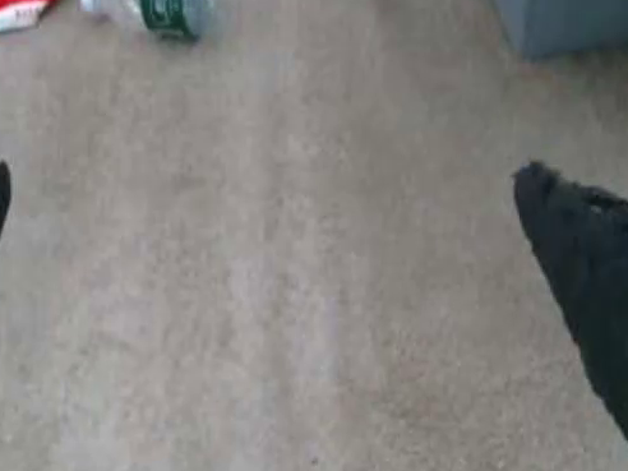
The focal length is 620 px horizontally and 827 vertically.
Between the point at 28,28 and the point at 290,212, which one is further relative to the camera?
the point at 28,28

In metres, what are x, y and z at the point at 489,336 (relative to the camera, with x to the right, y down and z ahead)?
(0.121, 0.053, 0.468)

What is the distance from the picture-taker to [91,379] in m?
0.465

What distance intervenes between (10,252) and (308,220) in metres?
0.269

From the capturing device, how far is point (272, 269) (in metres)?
0.506

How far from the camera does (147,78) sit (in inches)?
25.07

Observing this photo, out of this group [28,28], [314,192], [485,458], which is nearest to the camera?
[485,458]

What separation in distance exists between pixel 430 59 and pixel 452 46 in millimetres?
25

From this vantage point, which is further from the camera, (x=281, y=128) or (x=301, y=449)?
(x=281, y=128)

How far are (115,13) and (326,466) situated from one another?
0.456 m

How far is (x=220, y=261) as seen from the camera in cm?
51.3

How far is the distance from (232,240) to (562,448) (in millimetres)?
261

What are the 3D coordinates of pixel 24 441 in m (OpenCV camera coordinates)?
(-0.215, 0.116, 0.442)

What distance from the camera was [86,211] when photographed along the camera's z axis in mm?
549

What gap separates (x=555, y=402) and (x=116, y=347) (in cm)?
31.3

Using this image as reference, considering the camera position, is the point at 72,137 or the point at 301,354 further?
the point at 72,137

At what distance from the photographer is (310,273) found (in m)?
0.503

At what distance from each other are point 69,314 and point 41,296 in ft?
0.108

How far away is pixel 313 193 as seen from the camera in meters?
0.544

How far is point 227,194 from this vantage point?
54.9 cm

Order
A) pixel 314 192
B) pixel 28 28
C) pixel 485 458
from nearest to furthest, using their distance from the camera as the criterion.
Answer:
pixel 485 458, pixel 314 192, pixel 28 28

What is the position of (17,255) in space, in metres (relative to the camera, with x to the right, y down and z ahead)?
(-0.268, 0.015, 0.529)

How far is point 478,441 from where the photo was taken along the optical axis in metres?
0.431
